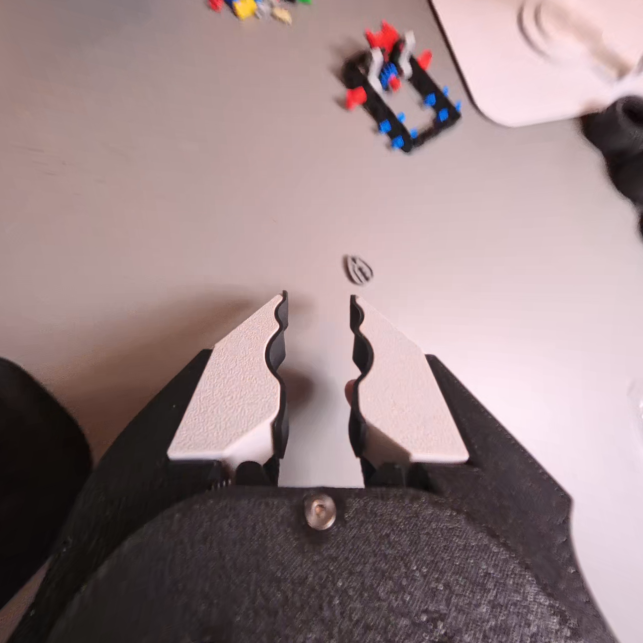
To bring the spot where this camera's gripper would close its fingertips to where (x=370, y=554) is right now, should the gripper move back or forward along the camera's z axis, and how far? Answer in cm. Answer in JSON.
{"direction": "back", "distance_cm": 10.8}

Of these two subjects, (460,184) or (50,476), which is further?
(460,184)

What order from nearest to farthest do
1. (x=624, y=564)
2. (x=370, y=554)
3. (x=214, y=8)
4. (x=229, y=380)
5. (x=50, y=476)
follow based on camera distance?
(x=370, y=554), (x=229, y=380), (x=50, y=476), (x=624, y=564), (x=214, y=8)

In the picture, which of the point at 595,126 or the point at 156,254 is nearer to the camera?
the point at 156,254

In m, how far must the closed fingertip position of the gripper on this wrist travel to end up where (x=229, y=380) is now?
0.083

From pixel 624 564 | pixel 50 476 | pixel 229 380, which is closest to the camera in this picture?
pixel 229 380

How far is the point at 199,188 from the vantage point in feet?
0.622

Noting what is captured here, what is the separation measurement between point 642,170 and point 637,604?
293 mm

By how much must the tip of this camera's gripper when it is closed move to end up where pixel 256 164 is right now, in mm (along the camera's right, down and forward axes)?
(-48, -100, 45)

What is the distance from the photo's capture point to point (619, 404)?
18.6cm

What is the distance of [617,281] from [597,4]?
277 mm

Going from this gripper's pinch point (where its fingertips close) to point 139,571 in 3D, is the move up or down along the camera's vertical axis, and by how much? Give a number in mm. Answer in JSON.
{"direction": "down", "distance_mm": 54}

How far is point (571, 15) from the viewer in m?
0.240

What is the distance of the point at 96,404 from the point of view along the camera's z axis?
6.20 inches

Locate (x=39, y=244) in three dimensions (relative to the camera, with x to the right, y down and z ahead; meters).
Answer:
(-0.180, -0.049, 0.172)

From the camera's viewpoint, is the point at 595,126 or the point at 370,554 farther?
the point at 595,126

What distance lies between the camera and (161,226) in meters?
0.182

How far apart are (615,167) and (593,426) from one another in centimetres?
21.4

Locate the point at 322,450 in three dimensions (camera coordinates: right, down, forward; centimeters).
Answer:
(0.1, 7.9, 16.4)

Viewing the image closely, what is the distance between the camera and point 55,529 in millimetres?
134

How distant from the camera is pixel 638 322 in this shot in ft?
0.658

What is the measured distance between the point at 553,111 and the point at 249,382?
0.328 metres

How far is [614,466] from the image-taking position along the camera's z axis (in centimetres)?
17.8

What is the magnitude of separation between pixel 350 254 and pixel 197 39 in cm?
21.3

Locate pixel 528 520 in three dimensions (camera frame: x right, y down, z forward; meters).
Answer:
(0.040, 0.038, 0.052)

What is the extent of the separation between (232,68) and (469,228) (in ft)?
0.726

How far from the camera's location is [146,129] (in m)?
0.194
